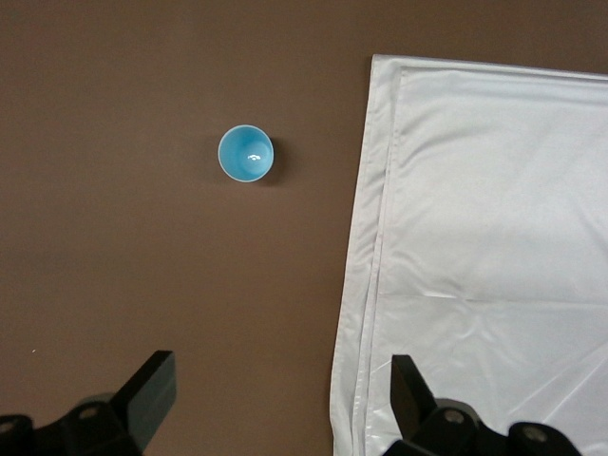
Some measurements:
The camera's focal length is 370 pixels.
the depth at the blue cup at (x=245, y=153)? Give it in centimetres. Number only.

58.0

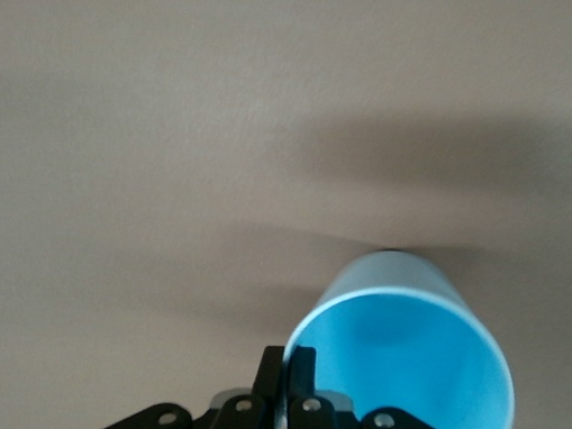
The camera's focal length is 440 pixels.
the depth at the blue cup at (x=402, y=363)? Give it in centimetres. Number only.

20.9

